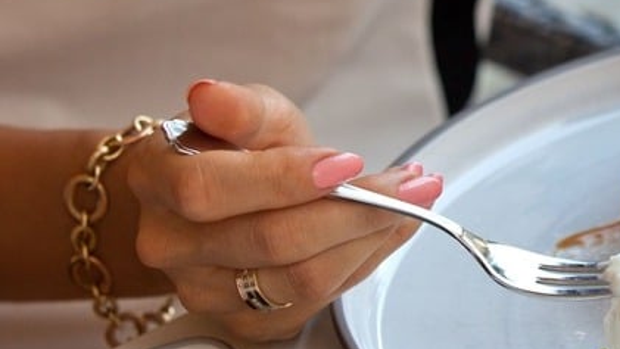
Work out how far the gold chain bracelet at column 86, row 237 is from the camera's viewpoint. Answer: 91.7 centimetres.
Let me know whether the silver fork at column 482, row 251 is farther from the camera than 150 centimetres. Answer: Nope.
Depth reading at point column 133, row 8? Answer: 105.1 centimetres.
For this image, is the camera closer to point column 363, row 22 or not, when compared with point column 264, row 246? Answer: Nope.
